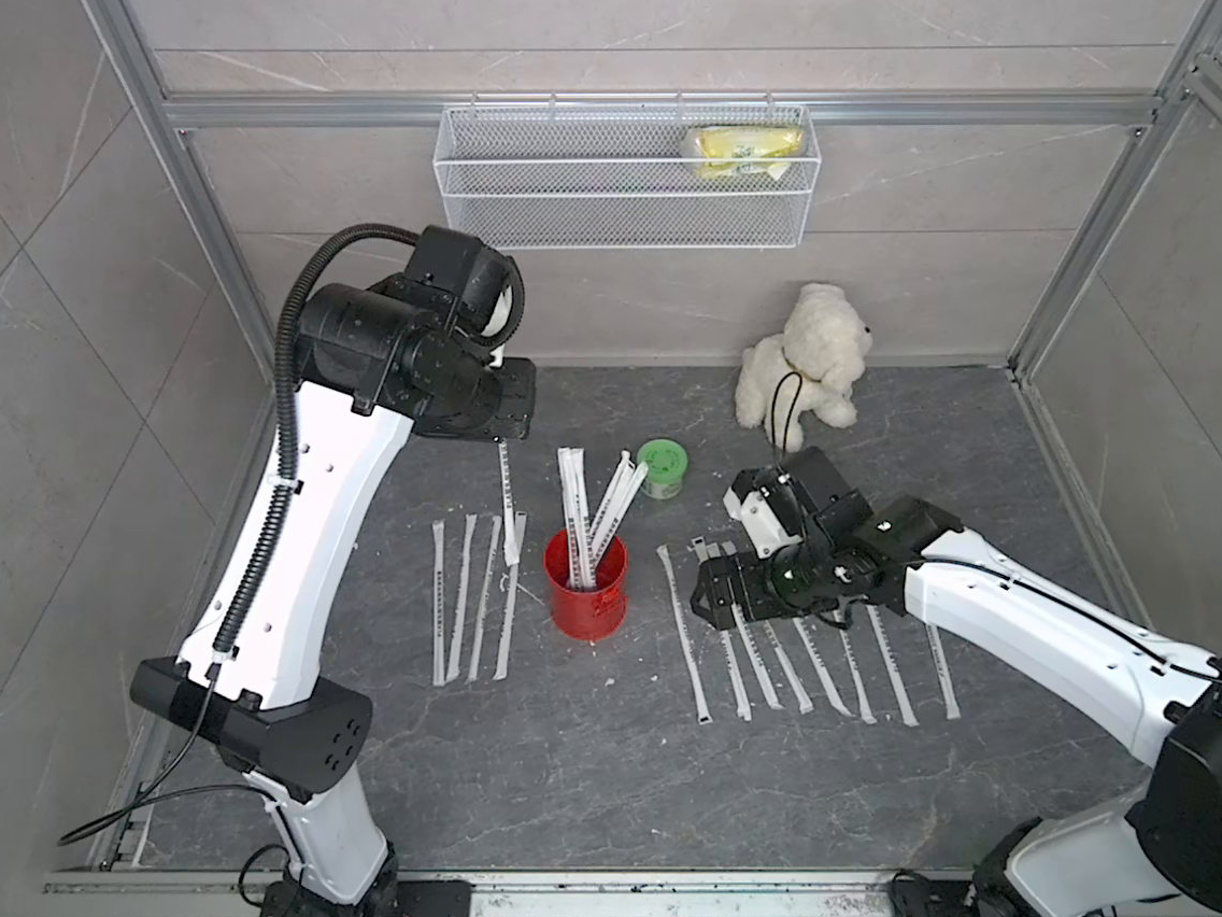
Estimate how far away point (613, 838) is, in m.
0.804
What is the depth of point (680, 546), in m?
1.026
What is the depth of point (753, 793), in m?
0.833
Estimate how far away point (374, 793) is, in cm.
83.4
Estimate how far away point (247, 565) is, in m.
0.427
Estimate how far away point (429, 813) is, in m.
0.820
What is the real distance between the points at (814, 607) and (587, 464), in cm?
29.6
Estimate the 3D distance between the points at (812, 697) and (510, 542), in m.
0.402
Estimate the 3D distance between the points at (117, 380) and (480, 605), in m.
0.485
